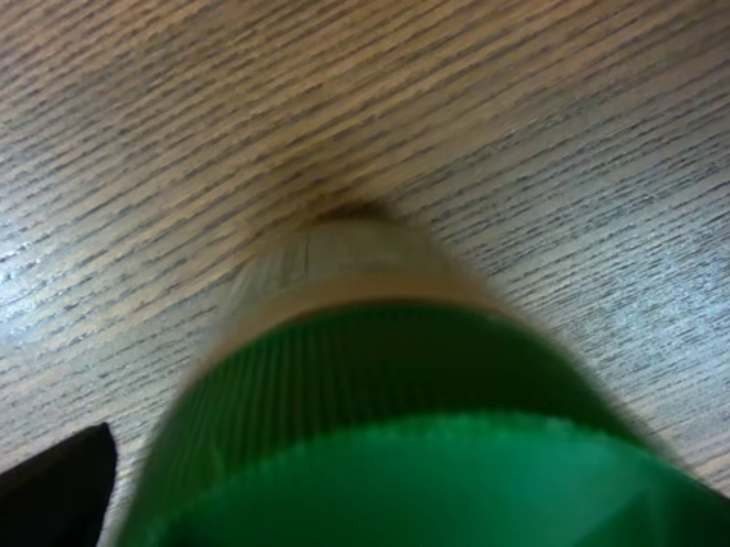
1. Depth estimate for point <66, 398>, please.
roughly 0.122m
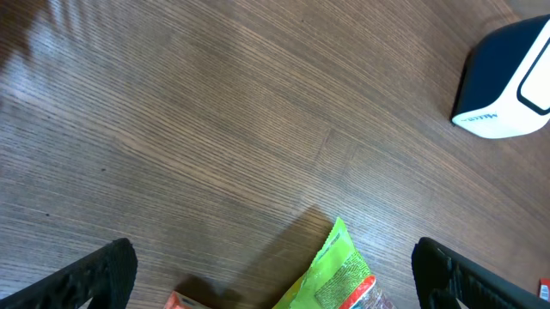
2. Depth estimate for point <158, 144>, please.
roughly 0.217m
